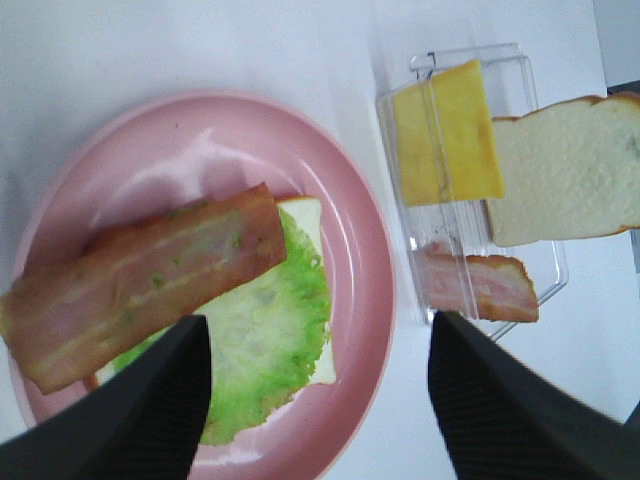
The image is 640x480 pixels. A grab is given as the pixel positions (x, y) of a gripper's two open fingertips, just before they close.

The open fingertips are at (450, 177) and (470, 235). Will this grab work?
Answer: No

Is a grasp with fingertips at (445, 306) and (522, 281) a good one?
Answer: No

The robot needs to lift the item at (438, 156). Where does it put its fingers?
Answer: [[488, 357], [490, 219]]

